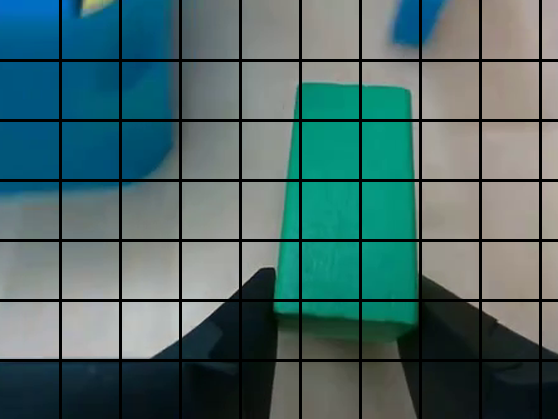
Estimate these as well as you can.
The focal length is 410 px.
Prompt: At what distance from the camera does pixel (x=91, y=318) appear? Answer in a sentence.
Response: Pixel (x=91, y=318) sits about 11.2 cm away.

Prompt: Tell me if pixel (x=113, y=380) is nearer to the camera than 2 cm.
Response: nope

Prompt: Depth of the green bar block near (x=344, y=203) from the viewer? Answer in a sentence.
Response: The camera is 8.6 cm from the green bar block near (x=344, y=203).

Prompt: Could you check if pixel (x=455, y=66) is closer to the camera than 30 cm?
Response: yep

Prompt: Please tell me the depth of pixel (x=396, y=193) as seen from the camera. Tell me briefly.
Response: 8.6 cm from the camera.

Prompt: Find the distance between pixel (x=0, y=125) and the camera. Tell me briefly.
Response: Looks like 9.3 cm.

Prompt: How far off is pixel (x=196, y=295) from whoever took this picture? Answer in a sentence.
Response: I'd say 11.7 cm.

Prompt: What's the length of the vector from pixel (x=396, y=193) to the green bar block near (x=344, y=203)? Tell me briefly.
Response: roughly 1.1 cm

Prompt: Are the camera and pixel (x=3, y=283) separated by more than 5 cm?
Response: yep

